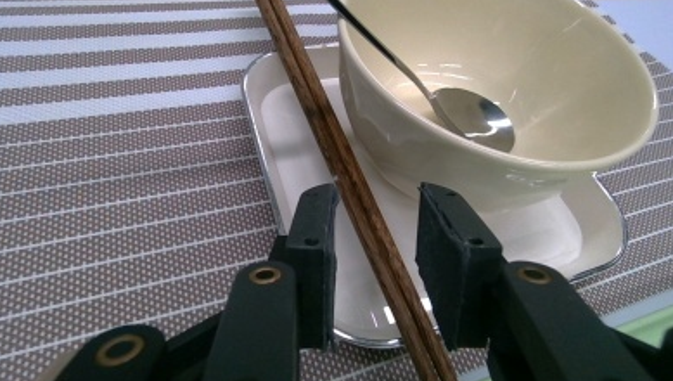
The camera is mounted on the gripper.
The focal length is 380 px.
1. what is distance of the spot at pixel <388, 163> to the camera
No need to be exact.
14 centimetres
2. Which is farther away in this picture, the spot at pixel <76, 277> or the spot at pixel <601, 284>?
the spot at pixel <601, 284>
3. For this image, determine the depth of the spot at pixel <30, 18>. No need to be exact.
20 centimetres
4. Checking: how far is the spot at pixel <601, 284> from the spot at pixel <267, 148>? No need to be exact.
16 centimetres
